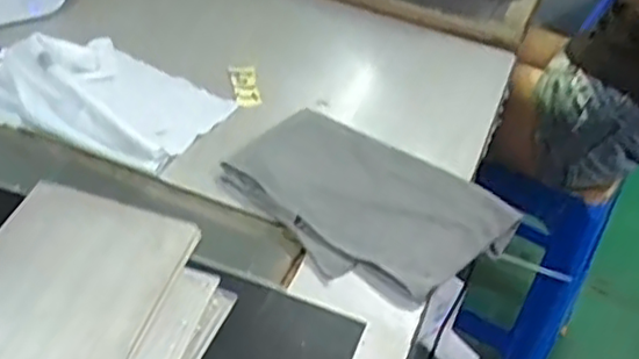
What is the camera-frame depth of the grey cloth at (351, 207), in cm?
50.1
